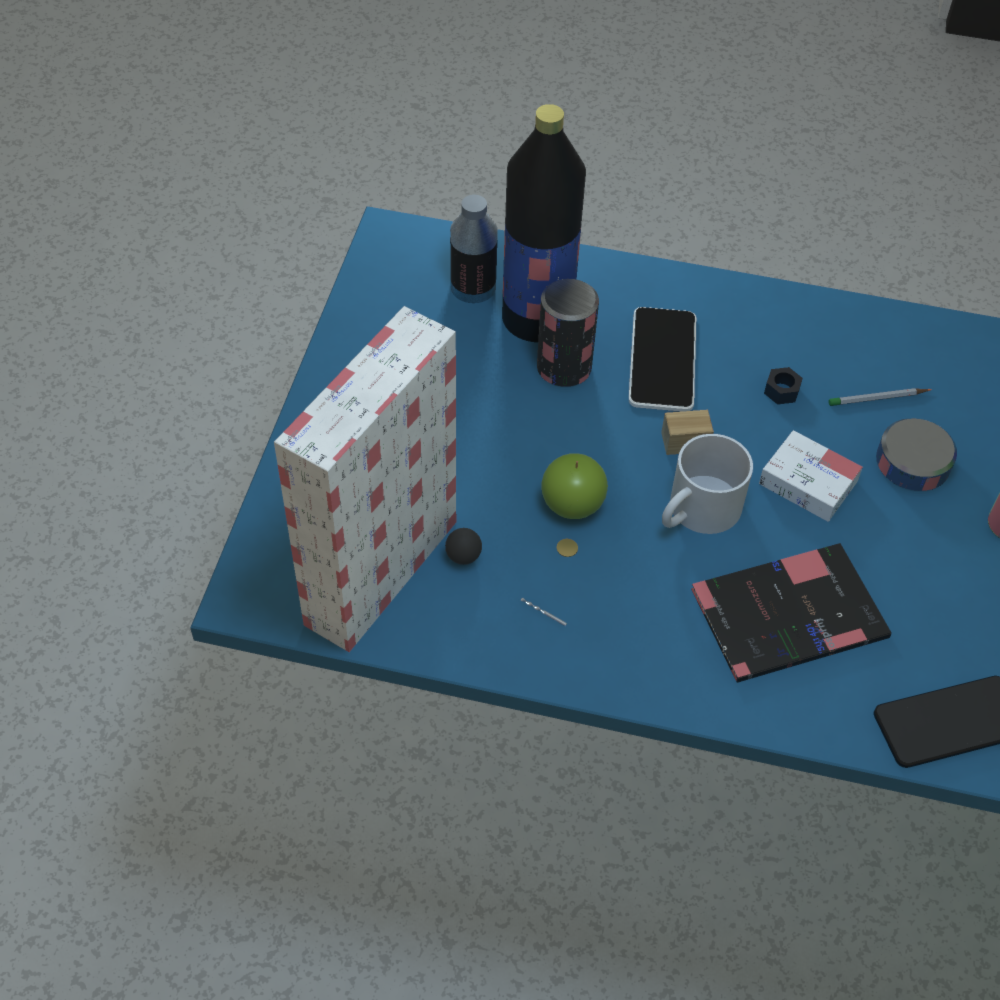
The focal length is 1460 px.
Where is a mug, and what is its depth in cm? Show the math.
Pixel: (712, 472)
Edge pixels: (697, 531), (723, 435)
Apparent size = sqrt((723 - 697)^2 + (531 - 435)^2) = 99 px
Actual size ≈ 10.9 cm
Depth = focal length * actual size / apparent size = 1460 * 10.9 / 99 = 160.7 cm
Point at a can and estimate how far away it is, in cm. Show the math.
Pixel: (567, 332)
Edge pixels: (562, 386), (572, 279)
Apparent size = sqrt((572 - 562)^2 + (386 - 279)^2) = 107 px
Actual size ≈ 13.1 cm
Depth = focal length * actual size / apparent size = 1460 * 13.1 / 107 = 178.7 cm
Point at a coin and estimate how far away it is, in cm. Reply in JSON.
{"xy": [567, 547], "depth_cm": 159.9}
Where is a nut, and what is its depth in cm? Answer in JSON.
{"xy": [785, 379], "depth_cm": 174.3}
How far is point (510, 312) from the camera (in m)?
1.763
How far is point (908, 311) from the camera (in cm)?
182.6
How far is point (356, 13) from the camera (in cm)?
344.1
